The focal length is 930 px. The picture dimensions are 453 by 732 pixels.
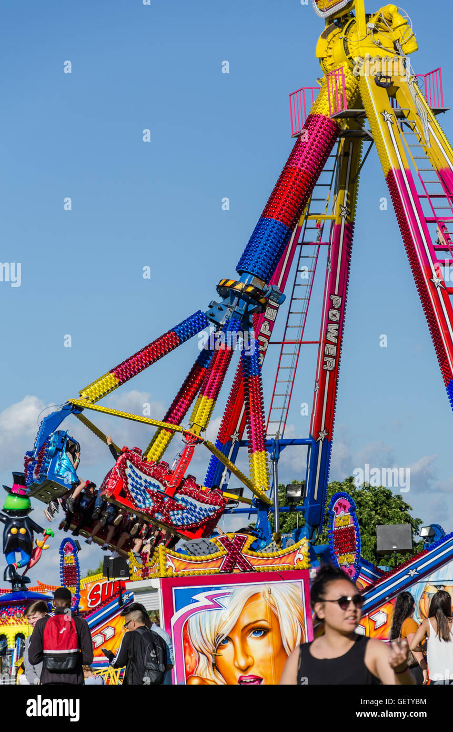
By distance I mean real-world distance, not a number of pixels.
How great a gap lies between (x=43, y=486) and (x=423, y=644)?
1157 cm

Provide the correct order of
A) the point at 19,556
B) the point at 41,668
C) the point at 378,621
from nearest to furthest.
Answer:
the point at 41,668, the point at 378,621, the point at 19,556

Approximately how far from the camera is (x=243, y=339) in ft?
71.2

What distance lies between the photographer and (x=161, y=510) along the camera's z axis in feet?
66.3

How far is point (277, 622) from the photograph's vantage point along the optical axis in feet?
31.2

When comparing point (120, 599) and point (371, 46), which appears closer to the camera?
point (120, 599)

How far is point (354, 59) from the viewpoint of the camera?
2411 cm

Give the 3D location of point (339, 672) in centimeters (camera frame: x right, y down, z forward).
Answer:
(64, 174, 529)

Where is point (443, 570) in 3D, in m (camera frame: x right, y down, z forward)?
(3.57, 3.36, 15.27)

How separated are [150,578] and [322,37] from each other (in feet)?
63.5

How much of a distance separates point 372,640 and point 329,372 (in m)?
20.9

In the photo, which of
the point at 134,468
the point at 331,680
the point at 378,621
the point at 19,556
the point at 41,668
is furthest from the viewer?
the point at 19,556

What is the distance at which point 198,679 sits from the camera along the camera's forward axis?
9.52 meters

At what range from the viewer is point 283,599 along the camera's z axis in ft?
31.7

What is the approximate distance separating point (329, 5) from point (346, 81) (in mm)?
3009

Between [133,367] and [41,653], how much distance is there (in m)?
13.6

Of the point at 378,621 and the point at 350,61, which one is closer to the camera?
the point at 378,621

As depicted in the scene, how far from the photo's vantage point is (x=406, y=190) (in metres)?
21.3

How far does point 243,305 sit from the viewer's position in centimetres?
2142

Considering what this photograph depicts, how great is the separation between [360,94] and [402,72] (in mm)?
1223

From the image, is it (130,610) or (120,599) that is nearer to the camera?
(130,610)

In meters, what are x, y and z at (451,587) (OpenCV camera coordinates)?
(3.69, 3.64, 15.25)

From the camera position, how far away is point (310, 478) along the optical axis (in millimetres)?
25641
